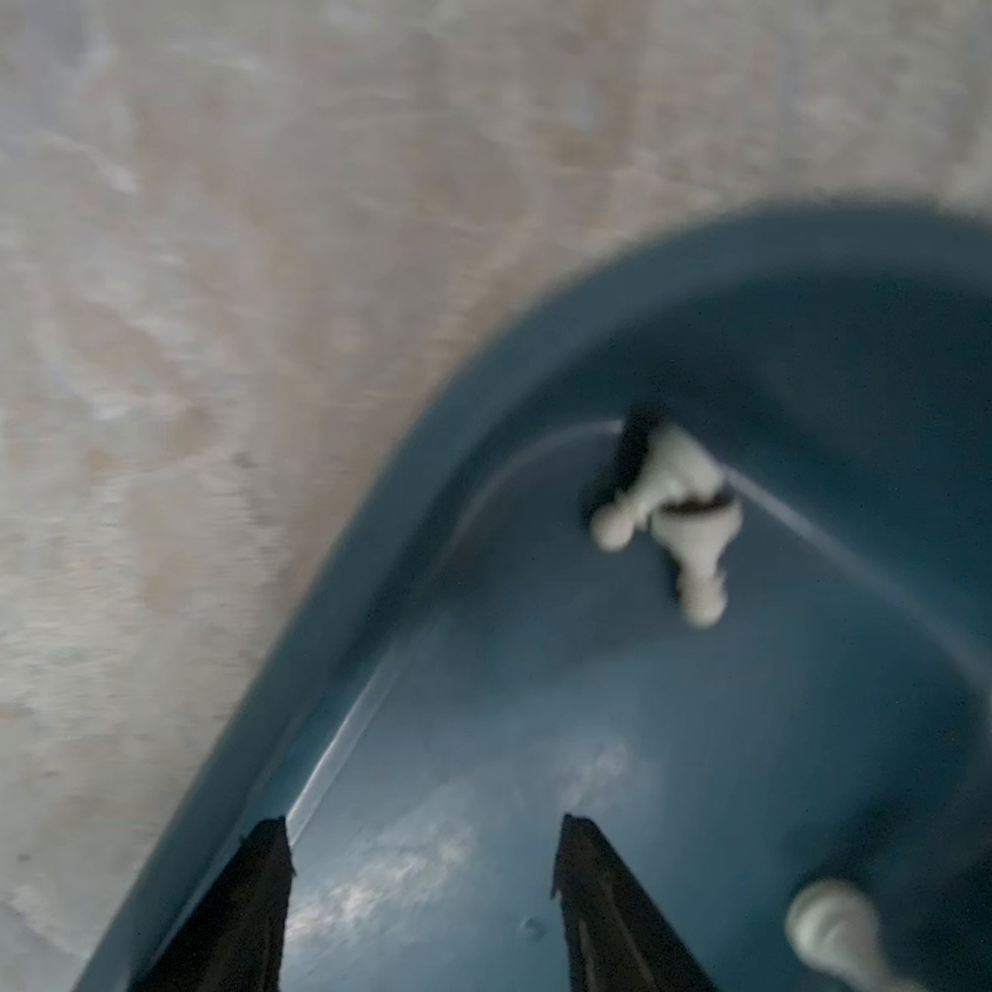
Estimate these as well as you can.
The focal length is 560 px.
Which sideways error, left or right from the camera's view, does the toppled white pawn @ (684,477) have when the gripper is the reference? Right.
To blur out the white plastic chessmen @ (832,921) for privacy, which half of the image can stay sharp, left or right? Left.
